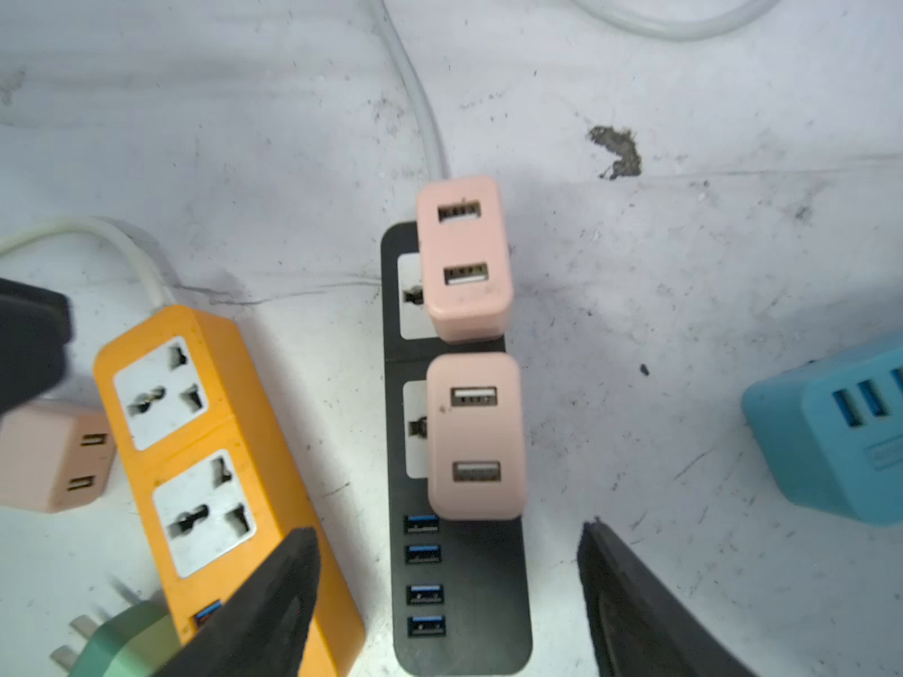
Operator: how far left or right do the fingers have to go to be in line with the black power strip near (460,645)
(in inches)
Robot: Right: 0.3 inches
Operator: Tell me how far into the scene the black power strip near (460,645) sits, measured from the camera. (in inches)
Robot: 5.2 inches
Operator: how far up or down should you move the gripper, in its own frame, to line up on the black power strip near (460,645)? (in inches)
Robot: Down: 2.5 inches
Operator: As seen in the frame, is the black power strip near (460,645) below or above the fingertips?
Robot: Below
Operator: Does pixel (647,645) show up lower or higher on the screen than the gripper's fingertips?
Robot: Lower
